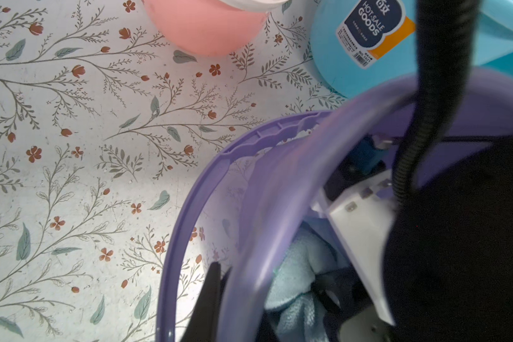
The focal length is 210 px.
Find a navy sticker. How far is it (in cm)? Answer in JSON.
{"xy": [377, 15], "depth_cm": 19.1}
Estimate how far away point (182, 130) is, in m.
0.270
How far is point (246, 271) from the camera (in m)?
0.061
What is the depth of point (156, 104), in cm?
27.1
